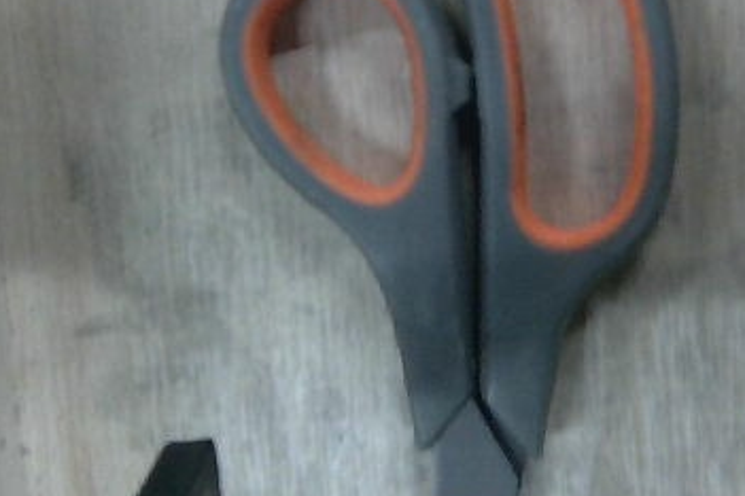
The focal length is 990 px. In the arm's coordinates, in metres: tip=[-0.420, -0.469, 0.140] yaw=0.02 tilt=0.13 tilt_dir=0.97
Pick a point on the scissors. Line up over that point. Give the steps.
Scissors: pixel (484, 282)
Where the gripper would land: (510, 419)
Offset right in the image ≈ -0.005 m
Offset up in the image ≈ 0.024 m
Image right, in the arm's axes = (cos(yaw), sin(yaw)) = (cos(0.02), sin(0.02)) = (1.000, 0.020)
Image up, in the arm's axes = (-sin(yaw), cos(yaw)) = (-0.020, 1.000)
Move = offset right × image right + offset up × image up = -0.005 × (1.000, 0.020) + 0.024 × (-0.020, 1.000) = (-0.005, 0.024) m
Goal = tip + move = (-0.420, -0.469) + (-0.005, 0.024) = (-0.425, -0.445) m
Length of the move = √((-0.005)² + 0.024²) = 0.025 m
Lined up before the move (within 0.02 m)? 0.025 ≥ 0.02, so no
